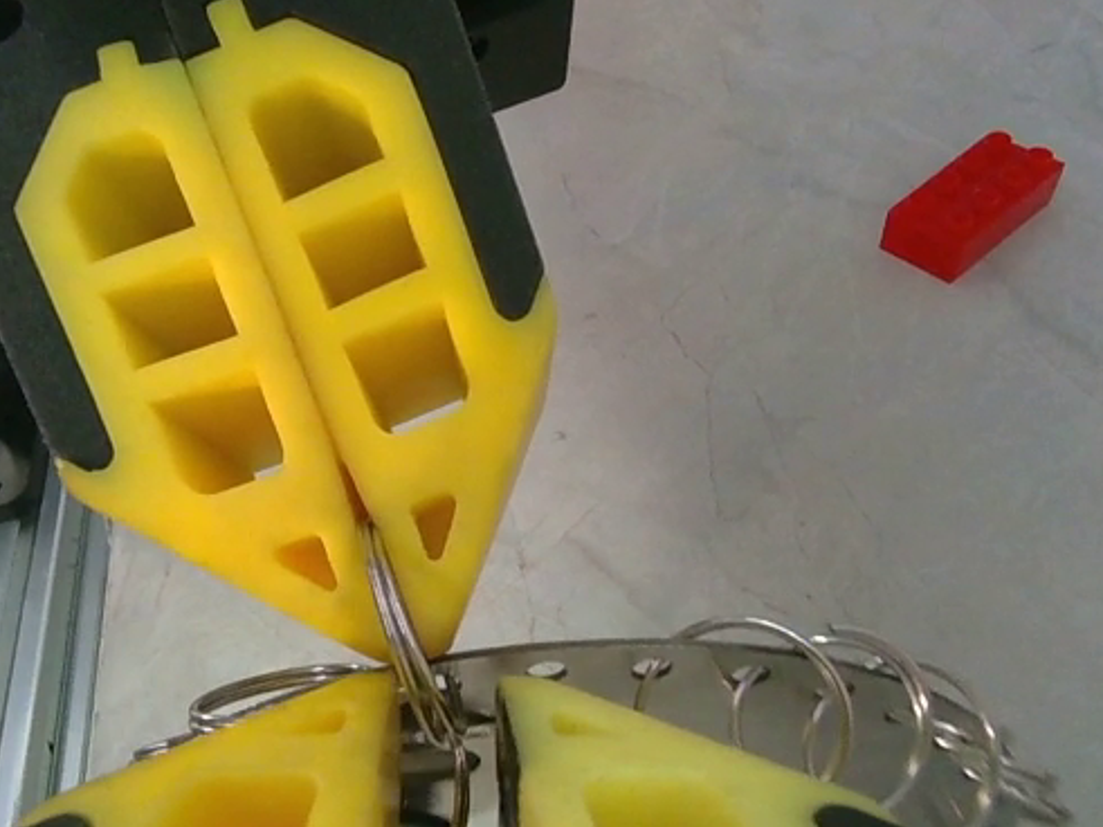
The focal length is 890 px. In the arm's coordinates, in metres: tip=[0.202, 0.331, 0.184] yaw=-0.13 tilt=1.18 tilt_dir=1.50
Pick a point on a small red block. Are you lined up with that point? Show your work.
Small red block: at (1000, 183)
Spot straight below the gripper: below the picture
Gap right in the picture ≈ 0.196 m
Gap up in the picture ≈ 0.243 m
Picture right, in the arm's axes = (cos(yaw), sin(yaw)) = (cos(-0.13), sin(-0.13)) = (0.992, -0.130)
Picture up, in the arm's axes = (-sin(yaw), cos(yaw)) = (0.130, 0.992)
Move = gap right · picture right + gap up · picture up = 0.196 · (0.992, -0.130) + 0.243 · (0.130, 0.992) = (0.226, 0.216) m
Target = tip + move = (0.202, 0.331) + (0.226, 0.216) = (0.428, 0.547) m
Length of the move = √(0.226² + 0.216²) = 0.313 m
Lined up (within 0.02 m)? 0.313 ≥ 0.02, so no
